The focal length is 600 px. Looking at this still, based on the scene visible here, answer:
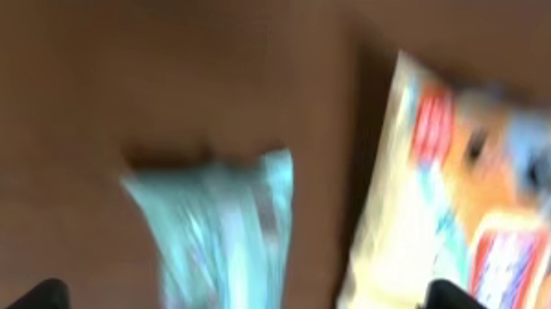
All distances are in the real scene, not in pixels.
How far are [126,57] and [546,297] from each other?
0.771 ft

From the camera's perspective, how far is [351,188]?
324mm

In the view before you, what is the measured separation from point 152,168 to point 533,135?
18.5 cm

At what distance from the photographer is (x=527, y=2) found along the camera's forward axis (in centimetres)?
38.7

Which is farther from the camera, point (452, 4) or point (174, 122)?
point (452, 4)

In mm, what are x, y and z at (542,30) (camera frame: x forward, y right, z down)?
(388, 171, -80)

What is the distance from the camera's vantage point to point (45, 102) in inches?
10.72

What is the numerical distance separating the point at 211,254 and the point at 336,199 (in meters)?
0.091

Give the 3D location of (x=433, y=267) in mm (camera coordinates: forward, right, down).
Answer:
(278, 71, 50)

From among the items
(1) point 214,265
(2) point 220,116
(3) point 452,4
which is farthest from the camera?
(3) point 452,4

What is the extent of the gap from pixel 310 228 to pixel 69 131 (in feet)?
0.424

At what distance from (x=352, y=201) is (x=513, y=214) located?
0.257ft

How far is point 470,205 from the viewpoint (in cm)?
27.6

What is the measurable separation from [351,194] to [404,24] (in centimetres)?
10.7

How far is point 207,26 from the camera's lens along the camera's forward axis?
306 mm

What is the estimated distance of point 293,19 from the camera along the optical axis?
1.064ft

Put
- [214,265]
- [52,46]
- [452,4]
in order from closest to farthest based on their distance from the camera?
[214,265] < [52,46] < [452,4]

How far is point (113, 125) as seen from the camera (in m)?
0.283

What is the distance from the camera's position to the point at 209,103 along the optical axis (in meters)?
0.301

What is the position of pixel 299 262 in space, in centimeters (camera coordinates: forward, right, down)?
(30.7, 1.1, 5.3)

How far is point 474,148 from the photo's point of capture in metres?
0.277

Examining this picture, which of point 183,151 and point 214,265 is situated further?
point 183,151
